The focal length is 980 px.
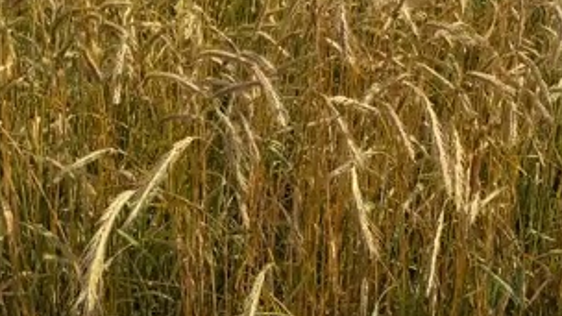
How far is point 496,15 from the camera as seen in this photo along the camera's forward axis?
1.46 m

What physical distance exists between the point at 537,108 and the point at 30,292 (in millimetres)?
739

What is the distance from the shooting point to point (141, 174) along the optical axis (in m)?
1.51

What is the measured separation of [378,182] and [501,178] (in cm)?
19

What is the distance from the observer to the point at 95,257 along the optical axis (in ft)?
3.32

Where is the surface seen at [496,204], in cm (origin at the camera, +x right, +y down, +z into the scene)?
(30, 7, 137)

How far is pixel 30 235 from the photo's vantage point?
152 cm

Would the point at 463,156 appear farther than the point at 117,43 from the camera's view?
No

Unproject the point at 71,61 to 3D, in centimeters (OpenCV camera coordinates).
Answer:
(-33, -15, 159)

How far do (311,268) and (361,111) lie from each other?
0.72 feet

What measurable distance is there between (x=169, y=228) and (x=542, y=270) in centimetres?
58

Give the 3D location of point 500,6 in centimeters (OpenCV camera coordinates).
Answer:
(33, -23, 145)

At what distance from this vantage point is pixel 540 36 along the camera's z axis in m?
1.71

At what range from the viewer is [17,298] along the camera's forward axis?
1.41 meters

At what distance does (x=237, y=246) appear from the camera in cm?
147

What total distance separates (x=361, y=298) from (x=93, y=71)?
1.65 ft

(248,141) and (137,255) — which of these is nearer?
(248,141)

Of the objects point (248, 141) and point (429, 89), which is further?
point (429, 89)

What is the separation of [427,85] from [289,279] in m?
0.38

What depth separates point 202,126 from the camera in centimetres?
136

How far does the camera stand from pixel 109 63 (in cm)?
147
